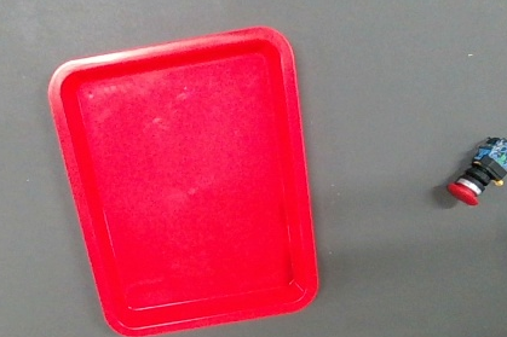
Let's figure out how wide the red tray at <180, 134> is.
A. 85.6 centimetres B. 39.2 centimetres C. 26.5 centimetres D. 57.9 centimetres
C. 26.5 centimetres
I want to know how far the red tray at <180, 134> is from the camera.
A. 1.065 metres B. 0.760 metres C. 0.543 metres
C. 0.543 metres
